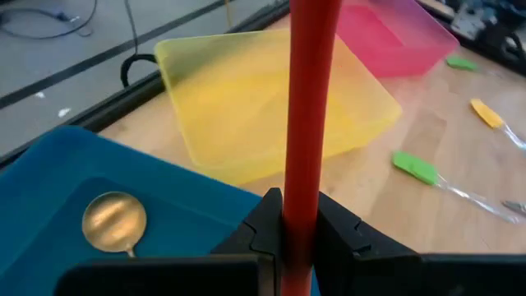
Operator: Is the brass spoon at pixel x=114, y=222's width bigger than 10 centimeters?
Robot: no
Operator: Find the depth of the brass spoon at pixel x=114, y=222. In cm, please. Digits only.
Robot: 23.6
